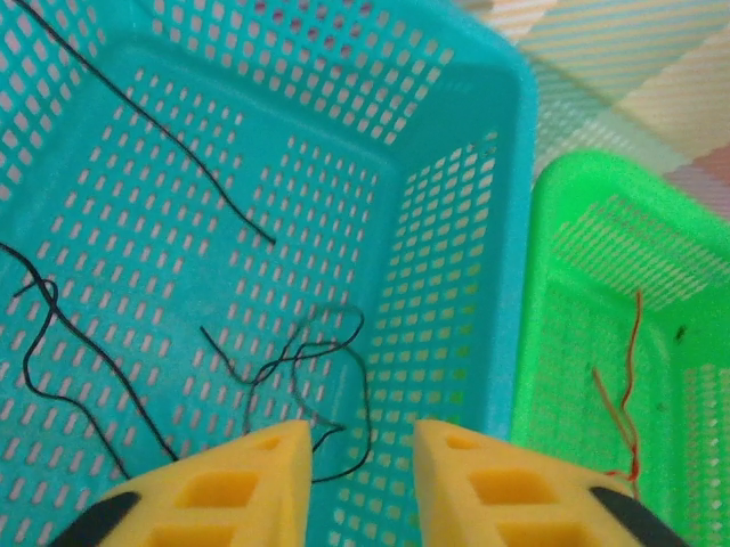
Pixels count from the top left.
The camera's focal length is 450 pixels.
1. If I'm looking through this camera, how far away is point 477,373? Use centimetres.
19.3 cm
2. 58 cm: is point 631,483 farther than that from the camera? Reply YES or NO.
NO
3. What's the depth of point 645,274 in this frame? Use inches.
13.3 in
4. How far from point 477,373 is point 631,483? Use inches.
9.2 in
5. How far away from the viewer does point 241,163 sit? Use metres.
0.279 m
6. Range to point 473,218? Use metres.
0.235 m
